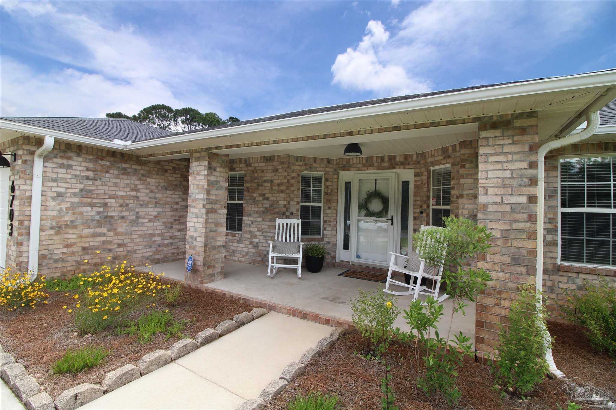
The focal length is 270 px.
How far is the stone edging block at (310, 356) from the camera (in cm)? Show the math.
Endpoints: (300, 363), (317, 348)
Actual size ≈ 20.5 cm
Apparent size = sqrt((317 - 300)^2 + (363 - 348)^2) = 23 px
Depth = focal length * actual size / apparent size = 270 * 20.5 / 23 = 240.7 cm
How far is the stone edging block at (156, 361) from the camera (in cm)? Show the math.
Endpoints: (138, 366), (170, 352)
Actual size ≈ 29.7 cm
Apparent size = sqrt((170 - 138)^2 + (366 - 352)^2) = 35 px
Depth = focal length * actual size / apparent size = 270 * 29.7 / 35 = 229.1 cm
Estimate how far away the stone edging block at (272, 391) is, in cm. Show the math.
Endpoints: (263, 400), (284, 379)
Actual size ≈ 21.2 cm
Apparent size = sqrt((284 - 263)^2 + (400 - 379)^2) = 30 px
Depth = focal length * actual size / apparent size = 270 * 21.2 / 30 = 190.8 cm
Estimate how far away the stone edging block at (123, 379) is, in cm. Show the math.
Endpoints: (102, 386), (139, 368)
Actual size ≈ 31.5 cm
Apparent size = sqrt((139 - 102)^2 + (386 - 368)^2) = 41 px
Depth = focal length * actual size / apparent size = 270 * 31.5 / 41 = 207.4 cm
